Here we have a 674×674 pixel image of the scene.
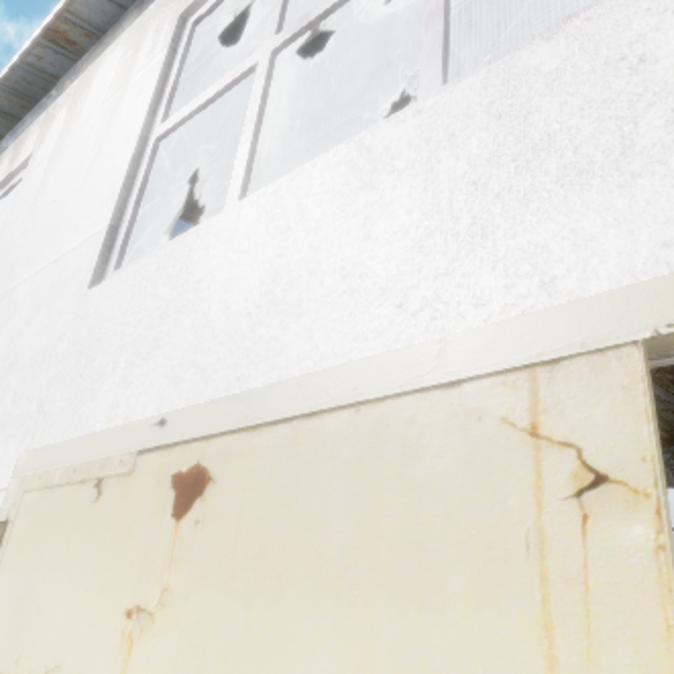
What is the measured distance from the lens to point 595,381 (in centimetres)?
118

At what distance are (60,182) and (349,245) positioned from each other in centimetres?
363

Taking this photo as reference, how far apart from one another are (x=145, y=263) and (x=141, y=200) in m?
0.81

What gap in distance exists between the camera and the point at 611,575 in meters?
1.07

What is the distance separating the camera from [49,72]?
638 cm

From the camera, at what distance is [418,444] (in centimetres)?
146

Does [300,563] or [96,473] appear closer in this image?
[300,563]

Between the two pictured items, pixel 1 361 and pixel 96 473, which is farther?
pixel 1 361

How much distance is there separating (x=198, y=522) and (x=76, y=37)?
17.9ft

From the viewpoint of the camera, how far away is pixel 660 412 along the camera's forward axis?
1511 centimetres

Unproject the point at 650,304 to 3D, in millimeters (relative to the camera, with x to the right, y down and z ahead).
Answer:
(575, -62, 1145)

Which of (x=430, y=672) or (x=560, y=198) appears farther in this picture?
(x=560, y=198)

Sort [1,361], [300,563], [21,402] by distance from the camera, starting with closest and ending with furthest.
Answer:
[300,563]
[21,402]
[1,361]

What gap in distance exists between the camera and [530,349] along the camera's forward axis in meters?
1.31

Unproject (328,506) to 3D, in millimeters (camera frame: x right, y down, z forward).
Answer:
(-11, 382, 1609)

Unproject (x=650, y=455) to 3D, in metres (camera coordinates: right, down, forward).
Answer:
(0.52, 0.19, 1.07)

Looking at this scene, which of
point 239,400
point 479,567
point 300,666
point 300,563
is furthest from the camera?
point 239,400

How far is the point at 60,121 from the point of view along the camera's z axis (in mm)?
5701

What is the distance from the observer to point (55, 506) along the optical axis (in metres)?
2.73

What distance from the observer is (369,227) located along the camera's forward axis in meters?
1.91

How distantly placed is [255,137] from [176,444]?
1.42m

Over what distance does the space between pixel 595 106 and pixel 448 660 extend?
3.91 feet

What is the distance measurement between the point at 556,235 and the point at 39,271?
375 centimetres
